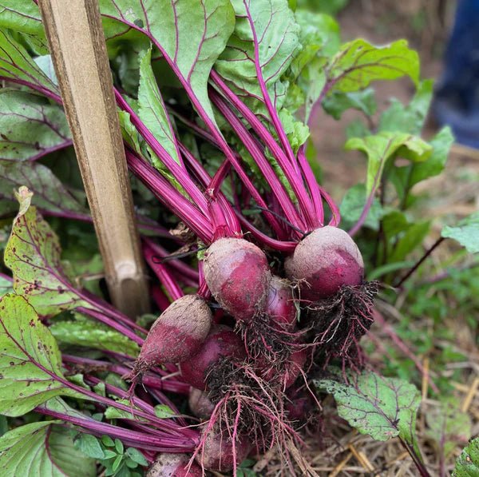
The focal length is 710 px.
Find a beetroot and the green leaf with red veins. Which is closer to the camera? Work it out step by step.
Beetroot: pixel (175, 334), depth ≈ 60.4 cm
Green leaf with red veins: pixel (37, 262), depth ≈ 69.1 cm
Comparison: 60.4 < 69.1
Answer: beetroot
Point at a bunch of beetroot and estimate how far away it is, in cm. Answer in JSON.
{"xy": [260, 338], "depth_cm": 60.1}
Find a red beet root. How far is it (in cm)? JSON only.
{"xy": [237, 276], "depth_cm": 59.2}
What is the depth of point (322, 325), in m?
0.629
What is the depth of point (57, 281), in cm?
70.4
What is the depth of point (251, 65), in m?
0.704
